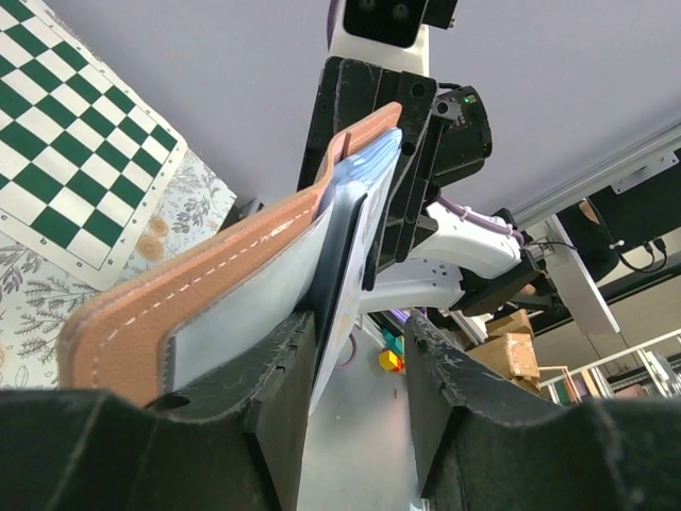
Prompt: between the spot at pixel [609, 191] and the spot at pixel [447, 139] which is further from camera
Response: the spot at pixel [609, 191]

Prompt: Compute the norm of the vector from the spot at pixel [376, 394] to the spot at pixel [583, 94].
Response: 60.5 centimetres

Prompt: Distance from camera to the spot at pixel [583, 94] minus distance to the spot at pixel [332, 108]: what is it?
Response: 43.8 centimetres

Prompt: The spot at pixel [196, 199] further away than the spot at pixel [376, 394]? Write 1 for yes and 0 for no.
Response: 0

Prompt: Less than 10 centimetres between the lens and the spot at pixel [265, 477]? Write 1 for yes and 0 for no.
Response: 1

